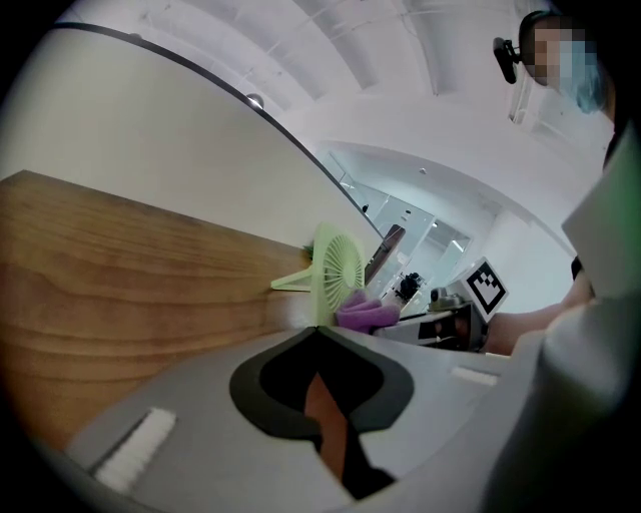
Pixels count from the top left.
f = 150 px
<question>How far does the fan at pixel (337, 273) lie from the point of view of this shot (inches)? A rough figure will do. Leave out the unit.</question>
<answer>8</answer>
<question>What's the distance to the cloth at pixel (366, 313) from the camera position (inches)? A rough figure will do. Leave out the unit.</question>
<answer>6</answer>
<question>Camera-to-spot at (219, 324) range (inches)? A rough figure will do. Leave out the unit.</question>
<answer>5</answer>
<question>The spot at (418, 205) is how far from the cloth at pixel (366, 313) (inches)? A rough figure will do. Leave out the unit.</question>
<answer>150</answer>
<question>How do the spot at (389, 252) and the spot at (381, 208) compare, which is closer to the camera?</question>
<answer>spot at (389, 252)</answer>
<question>Could you tell me how far apart the fan at pixel (337, 273) and the spot at (389, 252) really are (inches)? A rough figure will do. Leave out the unit.</question>
<answer>65</answer>
<question>Which is further into the scene, the spot at (418, 205) or the spot at (371, 246)?</question>
<answer>spot at (418, 205)</answer>
